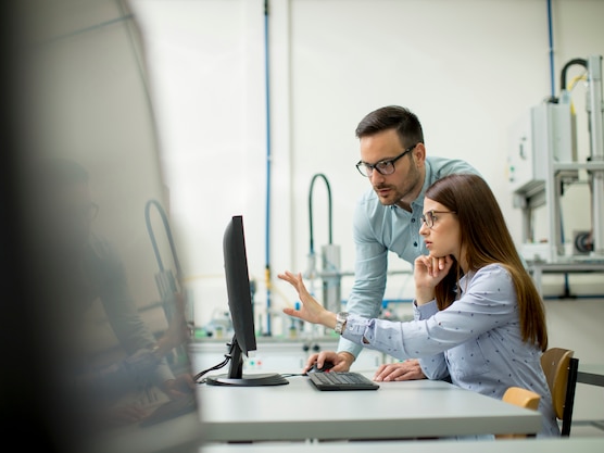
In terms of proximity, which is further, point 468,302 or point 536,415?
point 468,302

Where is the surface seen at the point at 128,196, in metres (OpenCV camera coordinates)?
(-0.06, -0.01, 0.22)

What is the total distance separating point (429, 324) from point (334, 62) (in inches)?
109

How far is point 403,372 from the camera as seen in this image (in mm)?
1669

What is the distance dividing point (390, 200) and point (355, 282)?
34cm

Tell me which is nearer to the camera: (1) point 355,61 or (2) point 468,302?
(2) point 468,302

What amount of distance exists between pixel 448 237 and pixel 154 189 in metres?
1.50

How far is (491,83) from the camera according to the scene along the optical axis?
396cm

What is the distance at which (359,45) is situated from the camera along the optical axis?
397 centimetres

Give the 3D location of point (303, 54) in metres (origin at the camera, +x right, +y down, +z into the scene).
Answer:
(0.01, -1.10, 3.95)

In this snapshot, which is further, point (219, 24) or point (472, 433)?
point (219, 24)

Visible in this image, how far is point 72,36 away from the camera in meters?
0.20

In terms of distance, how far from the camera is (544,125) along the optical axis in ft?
10.4

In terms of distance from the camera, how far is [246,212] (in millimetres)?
3837

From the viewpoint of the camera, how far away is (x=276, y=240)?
3.82 m

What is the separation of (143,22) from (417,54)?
3.96m

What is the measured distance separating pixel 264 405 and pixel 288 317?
2.15 metres

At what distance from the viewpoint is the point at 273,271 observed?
3.76 meters

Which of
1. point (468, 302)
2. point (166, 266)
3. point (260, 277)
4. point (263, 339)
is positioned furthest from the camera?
point (260, 277)

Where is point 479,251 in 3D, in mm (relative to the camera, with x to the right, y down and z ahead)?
(467, 66, 1633)

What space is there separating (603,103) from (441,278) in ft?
6.65

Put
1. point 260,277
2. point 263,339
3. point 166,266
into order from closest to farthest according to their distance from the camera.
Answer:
point 166,266
point 263,339
point 260,277

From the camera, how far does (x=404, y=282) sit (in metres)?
3.80
